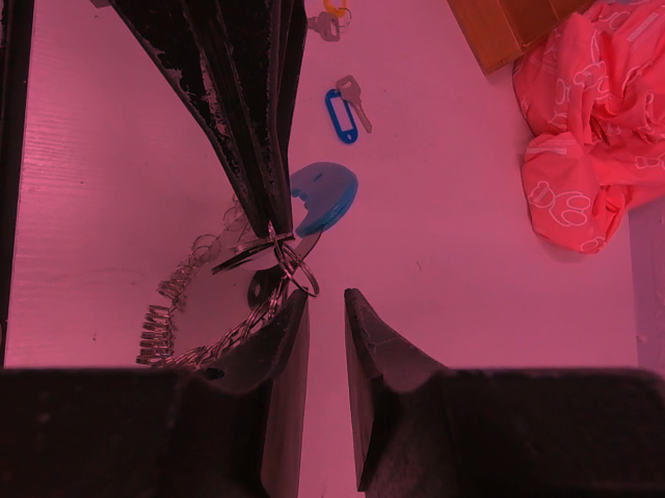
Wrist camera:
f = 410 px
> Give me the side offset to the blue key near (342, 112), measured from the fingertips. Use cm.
Right by 1.1 centimetres.
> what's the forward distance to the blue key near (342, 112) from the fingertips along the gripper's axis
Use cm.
Approx. 23.2 centimetres.
